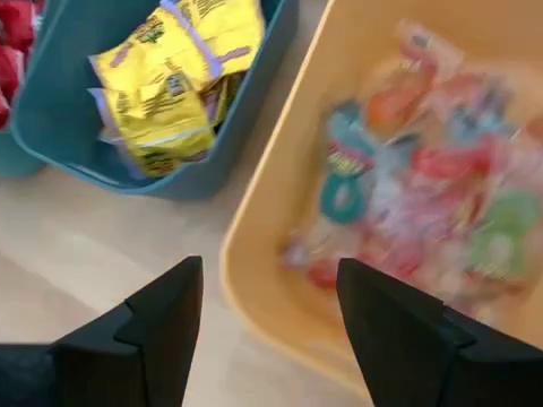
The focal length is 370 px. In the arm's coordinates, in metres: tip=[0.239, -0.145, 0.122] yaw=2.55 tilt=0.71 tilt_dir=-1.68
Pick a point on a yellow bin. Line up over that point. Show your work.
Yellow bin: pixel (539, 33)
Spot straight below the gripper: (334, 286)
Offset right in the picture ≈ 0.116 m
Offset up in the picture ≈ 0.125 m
Picture right, in the arm's axes = (cos(yaw), sin(yaw)) = (cos(2.55), sin(2.55)) = (-0.830, 0.558)
Picture up, in the arm's axes = (-sin(yaw), cos(yaw)) = (-0.558, -0.830)
Move = offset right × picture right + offset up × picture up = 0.116 × (-0.830, 0.558) + 0.125 × (-0.558, -0.830) = (-0.166, -0.039) m
Target = tip + move = (0.239, -0.145) + (-0.166, -0.039) = (0.073, -0.184) m
Length of the move = √((-0.166)² + (-0.039)²) = 0.171 m
Lined up before moving (within 0.02 m)? 0.171 ≥ 0.02, so no
